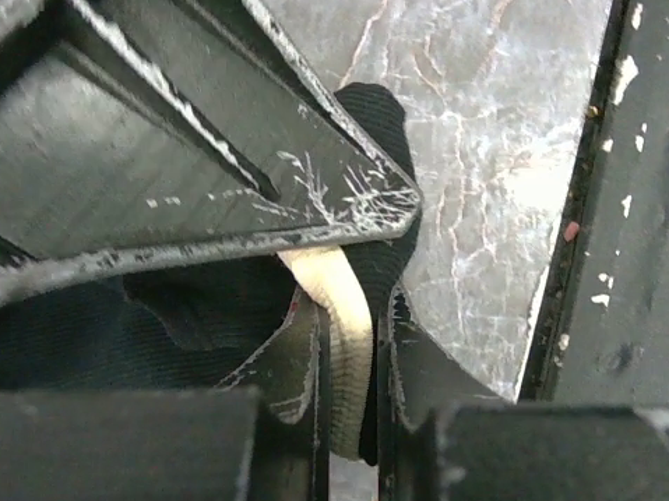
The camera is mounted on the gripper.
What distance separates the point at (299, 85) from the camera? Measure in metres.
About 0.109 metres

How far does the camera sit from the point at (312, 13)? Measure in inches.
About 6.7 inches

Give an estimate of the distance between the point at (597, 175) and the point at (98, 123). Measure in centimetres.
About 12.0 centimetres

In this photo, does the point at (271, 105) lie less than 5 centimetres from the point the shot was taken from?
No

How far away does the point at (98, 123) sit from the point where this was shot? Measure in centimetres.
About 9.2 centimetres

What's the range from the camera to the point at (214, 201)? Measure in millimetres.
About 101 millimetres

